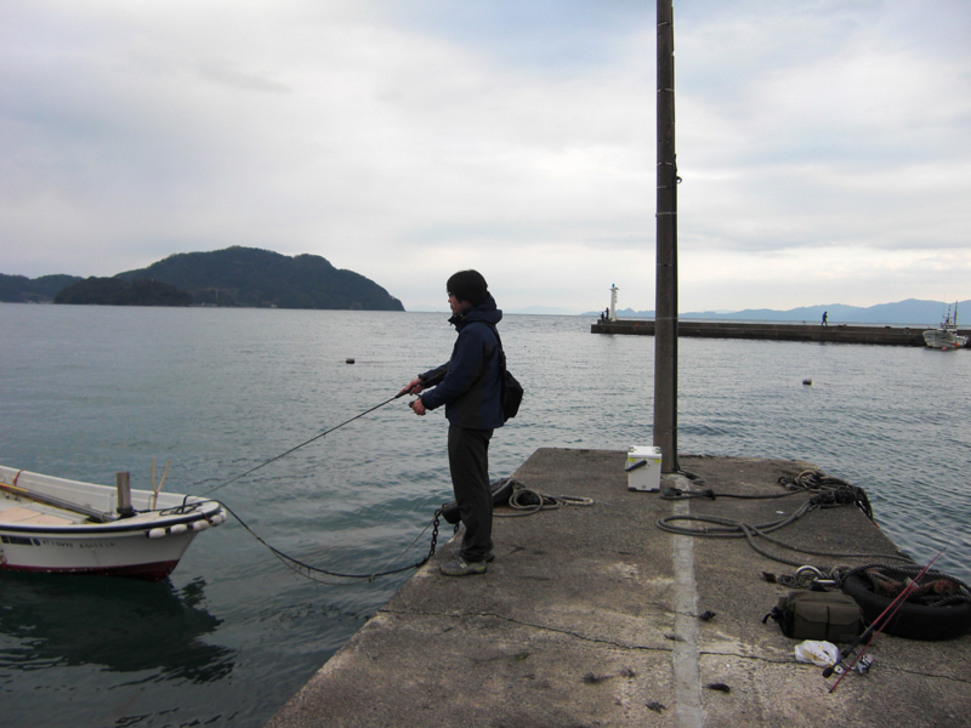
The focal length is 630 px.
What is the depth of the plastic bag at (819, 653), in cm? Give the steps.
Edge pixels: (794, 652), (839, 654)
True size ≈ 24.1 cm
Size in the image = sqrt((839 - 794)^2 + (654 - 652)^2) = 45 px
Distance = focal length * true size / size in the image = 630 * 24.1 / 45 = 337.4 cm
